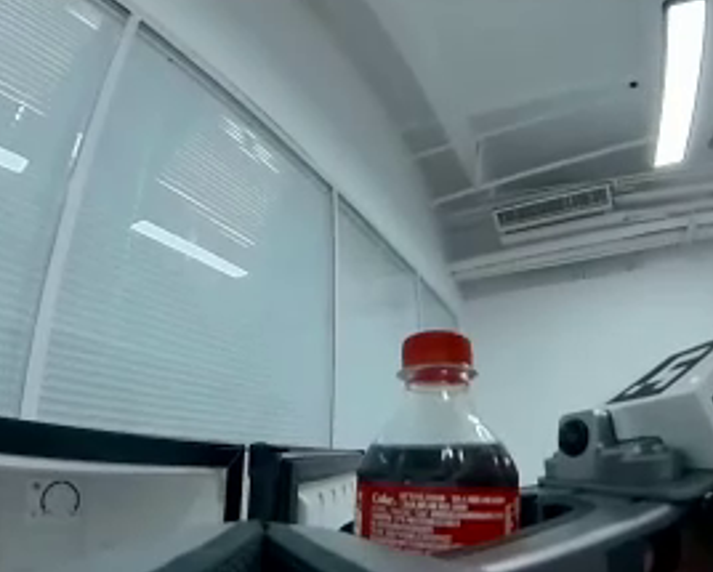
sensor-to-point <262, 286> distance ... 1.228 meters
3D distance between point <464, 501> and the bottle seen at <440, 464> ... 0.015 meters
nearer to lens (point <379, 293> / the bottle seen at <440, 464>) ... the bottle seen at <440, 464>
